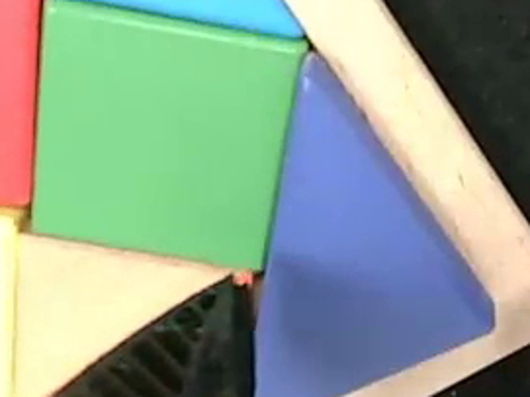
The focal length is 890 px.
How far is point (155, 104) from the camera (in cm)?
13.0
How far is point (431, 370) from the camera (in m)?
0.147
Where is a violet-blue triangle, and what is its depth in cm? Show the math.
Position in the image: (351, 257)
Edge pixels: (273, 244), (472, 272)
Size in the image = sqrt((472 - 273)**2 + (272 - 244)**2) = 201 px
Actual size ~ 3.2 cm
Depth = focal length * actual size / size in the image = 890 * 3.2 / 201 = 14.2 cm
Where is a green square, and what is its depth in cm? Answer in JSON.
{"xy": [163, 130], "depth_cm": 13.2}
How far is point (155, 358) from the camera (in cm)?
11.2
